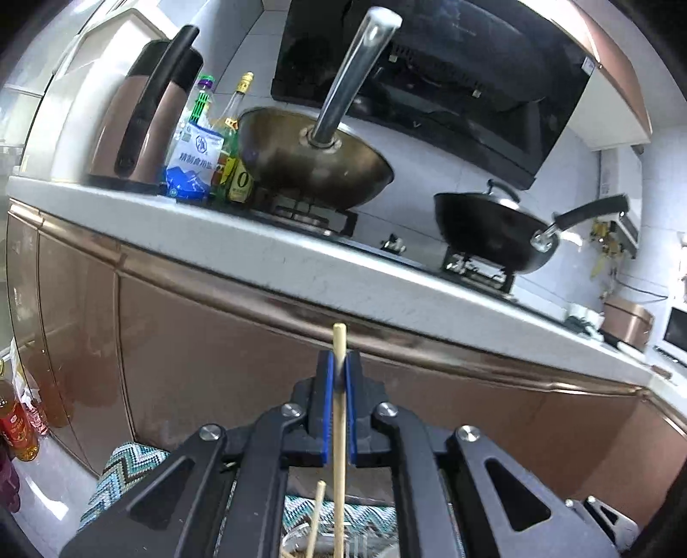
How far away does the white counter at pixel (266, 253) sit from the point where this was shot?
[A] 0.21 m
[B] 0.08 m
[C] 0.13 m
[A] 0.21 m
How far back from the lens is the surface at (155, 223)?
[A] 0.40 m
[B] 1.52 m
[C] 0.77 m
[D] 0.20 m
[D] 0.20 m
Find which of the salt bag at pixel (193, 162) and the surface at (314, 485) lies farther from the camera.
[A] the salt bag at pixel (193, 162)
[B] the surface at (314, 485)
[A] the salt bag at pixel (193, 162)
What is the distance between the camera and the kettle at pixel (146, 124)?
[A] 0.14 m
[B] 0.23 m
[B] 0.23 m
The brown cabinet doors at pixel (206, 344) or the black wok at pixel (494, 231): which one is nearer the camera?
[A] the black wok
[B] the brown cabinet doors
[B] the brown cabinet doors
Depth estimate for the brass-coloured wok at pixel (314, 162), please.
[A] 0.23 m
[B] 0.38 m
[C] 0.14 m
[B] 0.38 m
distance from camera to the light wooden chopstick at pixel (339, 434)?
[A] 0.23 m
[B] 0.03 m
[C] 0.11 m
[D] 0.06 m
[C] 0.11 m
